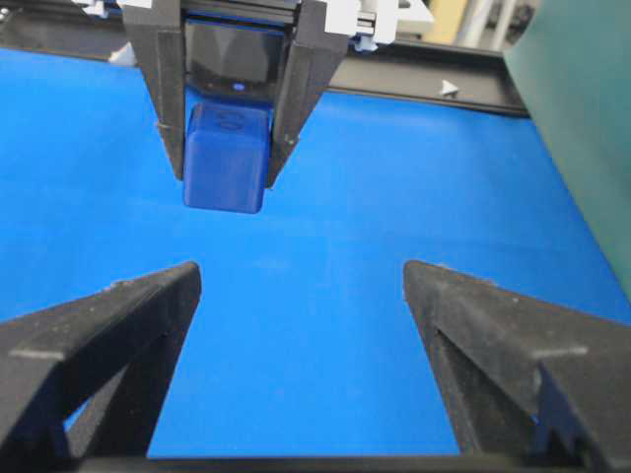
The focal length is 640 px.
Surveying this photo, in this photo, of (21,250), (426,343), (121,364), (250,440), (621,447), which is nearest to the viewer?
(621,447)

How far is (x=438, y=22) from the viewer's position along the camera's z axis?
292.7cm

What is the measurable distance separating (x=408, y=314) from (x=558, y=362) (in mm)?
431

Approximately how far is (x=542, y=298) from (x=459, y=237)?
3.66 inches

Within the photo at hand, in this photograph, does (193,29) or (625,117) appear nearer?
(625,117)

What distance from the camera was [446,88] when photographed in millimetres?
819

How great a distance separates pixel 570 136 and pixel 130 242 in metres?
0.489

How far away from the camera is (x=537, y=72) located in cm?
82.6

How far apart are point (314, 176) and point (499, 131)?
0.873 feet

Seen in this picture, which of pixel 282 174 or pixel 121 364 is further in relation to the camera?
pixel 282 174

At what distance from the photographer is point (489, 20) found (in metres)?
3.106

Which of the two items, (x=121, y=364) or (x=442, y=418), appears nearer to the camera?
(x=121, y=364)

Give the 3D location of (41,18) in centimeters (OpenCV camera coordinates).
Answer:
(-35.3, -29.9, 83.7)

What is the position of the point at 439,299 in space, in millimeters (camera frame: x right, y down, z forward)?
(26, 11, 129)

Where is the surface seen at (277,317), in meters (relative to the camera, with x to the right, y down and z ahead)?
(-0.026, 0.055, 0.486)

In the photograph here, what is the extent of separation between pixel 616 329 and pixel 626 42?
0.653m

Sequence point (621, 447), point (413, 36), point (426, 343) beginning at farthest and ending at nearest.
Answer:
point (413, 36), point (426, 343), point (621, 447)

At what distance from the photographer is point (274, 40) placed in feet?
2.335

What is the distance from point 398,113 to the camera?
76.0cm

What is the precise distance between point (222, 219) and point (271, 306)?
11.1 centimetres

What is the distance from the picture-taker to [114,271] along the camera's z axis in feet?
1.624

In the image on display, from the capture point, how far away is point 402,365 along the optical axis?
47.0 cm

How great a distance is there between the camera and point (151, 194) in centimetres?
57.5
